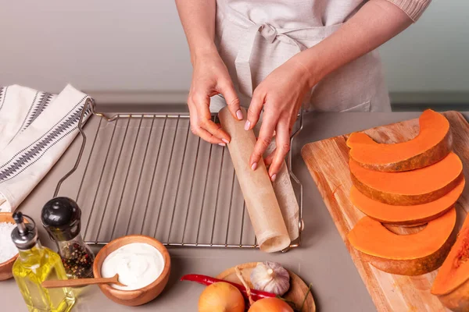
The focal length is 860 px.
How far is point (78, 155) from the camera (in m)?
1.444
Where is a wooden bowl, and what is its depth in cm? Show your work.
Position in the image: (139, 292)
Edges: (109, 243), (154, 298)
Span in pixels = sqrt((154 - 109)^2 + (298 - 243)^2) = 71 px
True span: about 9.9 cm
Depth = focal length * true span / span in pixels = 860 * 9.9 / 71 = 119.9 cm
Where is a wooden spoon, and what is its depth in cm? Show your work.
Position in the image: (81, 282)
Edges: (41, 284), (126, 285)
Span in pixels = sqrt((126 - 41)^2 + (285 - 284)^2) = 85 px
True span: about 11.5 cm
Depth = focal length * true span / span in pixels = 860 * 11.5 / 85 = 116.4 cm
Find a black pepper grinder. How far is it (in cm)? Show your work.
Position in the image: (68, 236)
Edges: (53, 198), (84, 278)
Span in pixels = sqrt((84 - 53)^2 + (278 - 198)^2) = 86 px
True span: about 11.9 cm
Depth = focal length * true span / span in pixels = 860 * 11.9 / 86 = 119.0 cm
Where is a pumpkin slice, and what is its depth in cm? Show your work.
Position in the image: (409, 182)
Edges: (355, 186), (461, 178)
Span in pixels = sqrt((461 - 355)^2 + (186 - 178)^2) = 106 px
True span: about 16.2 cm
Depth = focal length * true span / span in pixels = 860 * 16.2 / 106 = 131.4 cm
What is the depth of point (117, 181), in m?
1.417
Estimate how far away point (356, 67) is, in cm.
154.2
